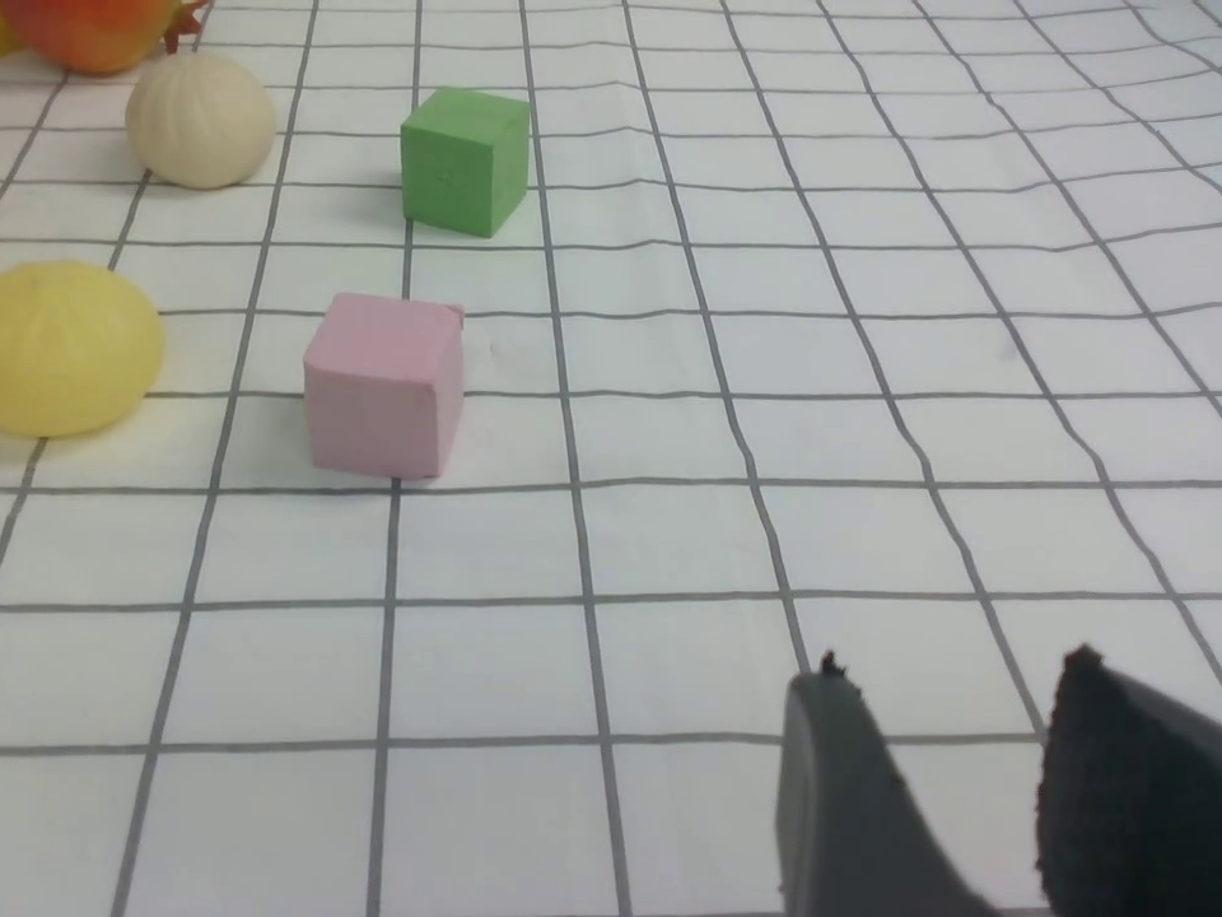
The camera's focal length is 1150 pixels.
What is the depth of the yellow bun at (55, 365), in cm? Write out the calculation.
Physical size ≈ 4.5 cm
Edge pixels: (46, 263), (62, 434)
Apparent size = √((62 − 46)² + (434 − 263)²) = 172 px
Depth = focal length × physical size ÷ apparent size = 1150 × 4.5 ÷ 172 = 30.1 cm
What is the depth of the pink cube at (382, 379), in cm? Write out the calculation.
Physical size ≈ 4.7 cm
Edge pixels: (374, 476), (390, 299)
Apparent size = √((390 − 374)² + (476 − 299)²) = 178 px
Depth = focal length × physical size ÷ apparent size = 1150 × 4.7 ÷ 178 = 30.4 cm
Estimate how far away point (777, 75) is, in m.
0.487
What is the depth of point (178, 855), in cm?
22.7
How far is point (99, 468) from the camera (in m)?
0.307
